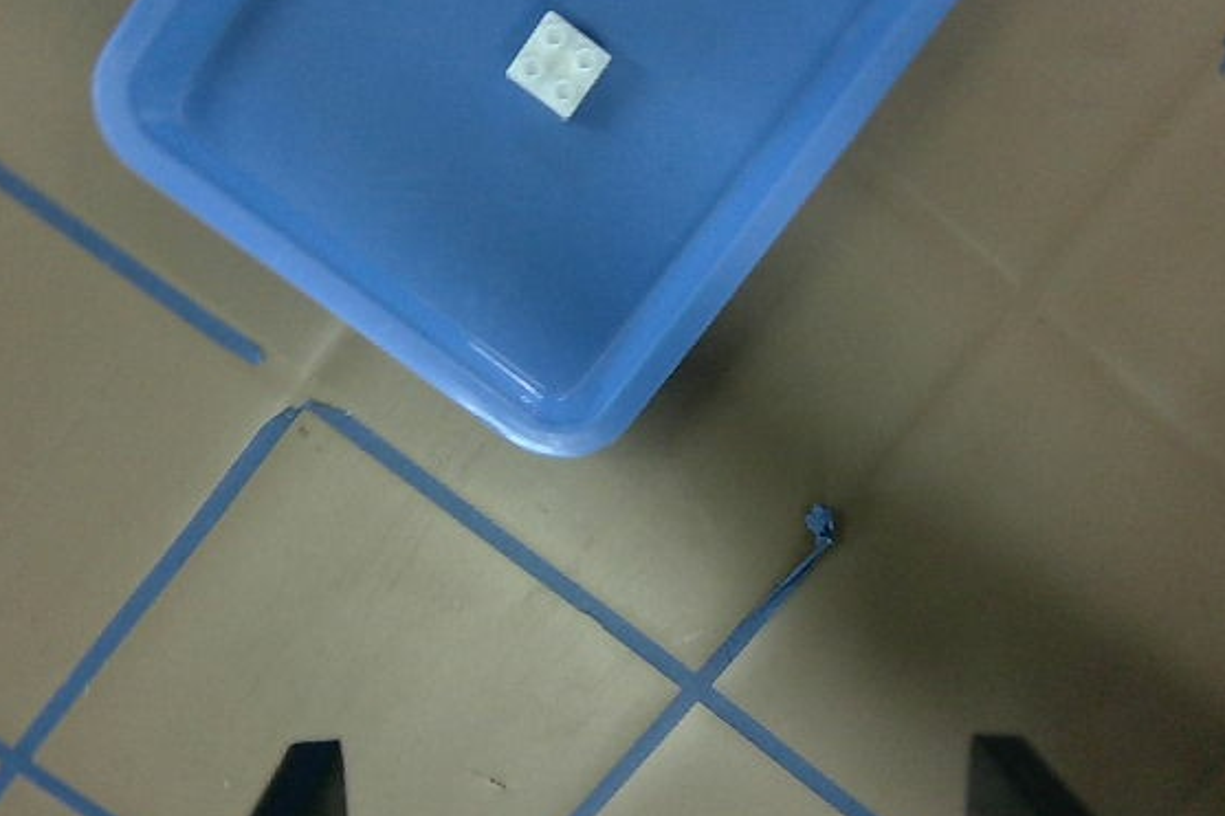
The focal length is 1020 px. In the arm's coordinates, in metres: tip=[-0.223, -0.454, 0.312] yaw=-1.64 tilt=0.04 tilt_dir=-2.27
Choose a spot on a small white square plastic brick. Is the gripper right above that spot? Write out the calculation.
Small white square plastic brick: pixel (559, 62)
Going straight down, the gripper lands at: (593, 425)
Offset right in the picture ≈ -0.010 m
Offset up in the picture ≈ 0.155 m
Picture right, in the arm's axes = (cos(yaw), sin(yaw)) = (cos(-1.64), sin(-1.64)) = (-0.069, -0.998)
Picture up, in the arm's axes = (-sin(yaw), cos(yaw)) = (0.998, -0.069)
Move = offset right × picture right + offset up × picture up = -0.010 × (-0.069, -0.998) + 0.155 × (0.998, -0.069) = (0.155, -0.001) m
Goal = tip + move = (-0.223, -0.454) + (0.155, -0.001) = (-0.068, -0.455) m
Length of the move = √(0.155² + (-0.001)²) = 0.155 m
Lined up (within 0.02 m)? 0.155 ≥ 0.02, so no
